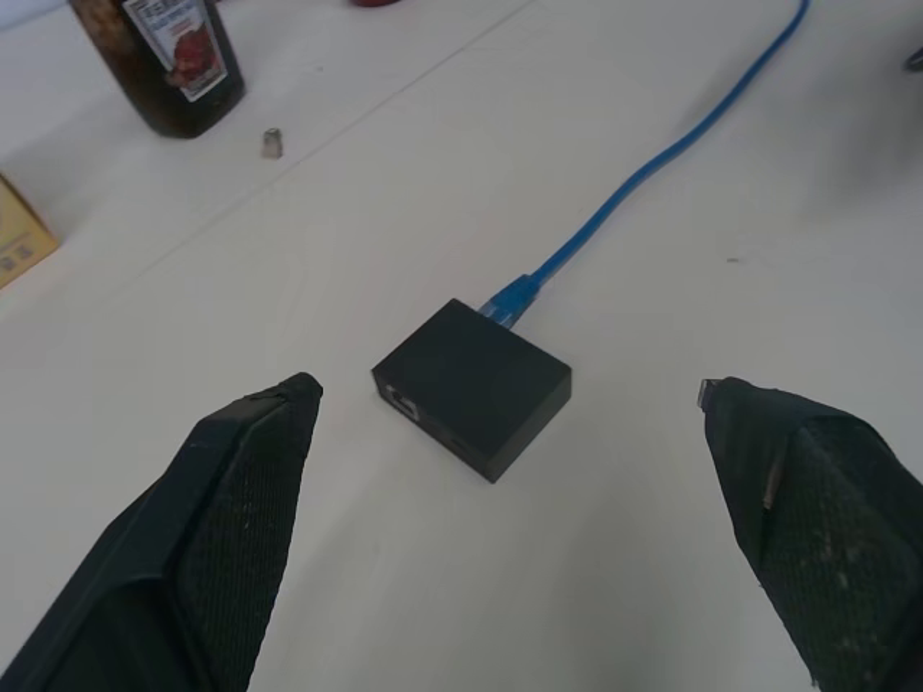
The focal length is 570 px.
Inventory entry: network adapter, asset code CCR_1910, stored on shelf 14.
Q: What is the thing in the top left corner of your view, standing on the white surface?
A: It is a dark brown bottle or jar with a printed label.
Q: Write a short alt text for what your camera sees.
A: A robot gripper is poised over a white table near a small black device with a blue cable attached.
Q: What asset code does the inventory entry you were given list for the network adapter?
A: CCR_1910
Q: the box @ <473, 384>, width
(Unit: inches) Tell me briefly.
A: About 2.3 inches, judging by the image.
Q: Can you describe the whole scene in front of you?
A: Your two dark gripper fingers reach in over a white tabletop, with a small black box-shaped device between and beyond them. A blue cable with a plug runs from the device towards the upper right. A labelled dark bottle and part of a yellow box sit towards the upper left.
